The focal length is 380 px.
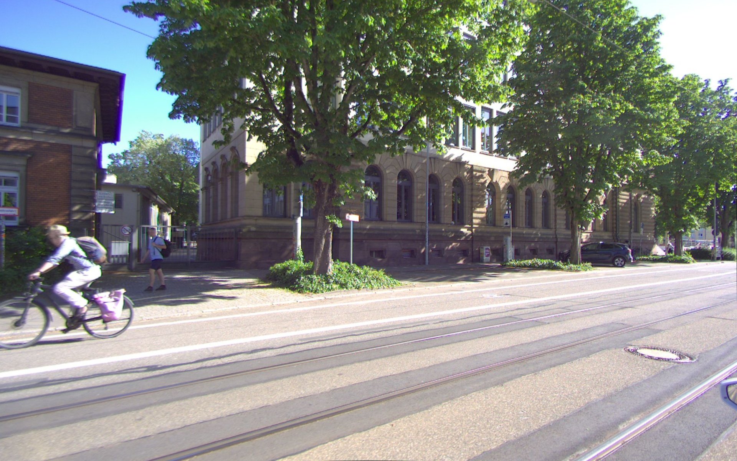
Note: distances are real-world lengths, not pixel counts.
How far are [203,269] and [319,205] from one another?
750 cm

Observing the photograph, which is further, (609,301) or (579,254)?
(579,254)

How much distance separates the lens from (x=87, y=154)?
1404 centimetres

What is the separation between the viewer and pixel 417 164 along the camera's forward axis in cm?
2247

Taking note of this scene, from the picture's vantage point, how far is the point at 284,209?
1884 cm

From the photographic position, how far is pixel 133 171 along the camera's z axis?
59.1 meters

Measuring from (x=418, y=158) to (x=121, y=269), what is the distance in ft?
60.2

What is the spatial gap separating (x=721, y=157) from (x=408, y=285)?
92.4 feet

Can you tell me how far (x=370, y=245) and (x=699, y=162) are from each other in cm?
2511

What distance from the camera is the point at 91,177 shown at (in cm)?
1419

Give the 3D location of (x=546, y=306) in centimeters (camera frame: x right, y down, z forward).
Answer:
(393, 158, 848)

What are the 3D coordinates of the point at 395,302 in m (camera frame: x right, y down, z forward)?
(0.62, 1.69, 9.60)

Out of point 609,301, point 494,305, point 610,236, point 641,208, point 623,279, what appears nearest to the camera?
point 494,305

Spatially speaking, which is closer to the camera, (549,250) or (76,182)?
(76,182)

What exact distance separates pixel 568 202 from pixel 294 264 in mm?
16404

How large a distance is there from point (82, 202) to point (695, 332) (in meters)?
18.0

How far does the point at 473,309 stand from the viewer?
848 cm

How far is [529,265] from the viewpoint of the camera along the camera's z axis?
2161 centimetres

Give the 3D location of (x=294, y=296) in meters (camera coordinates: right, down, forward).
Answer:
(-2.18, 1.71, 10.70)

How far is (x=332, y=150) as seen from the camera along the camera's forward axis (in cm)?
1095

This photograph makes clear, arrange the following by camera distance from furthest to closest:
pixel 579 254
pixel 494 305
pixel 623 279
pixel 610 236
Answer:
pixel 610 236
pixel 579 254
pixel 623 279
pixel 494 305

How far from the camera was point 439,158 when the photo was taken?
23.5 meters
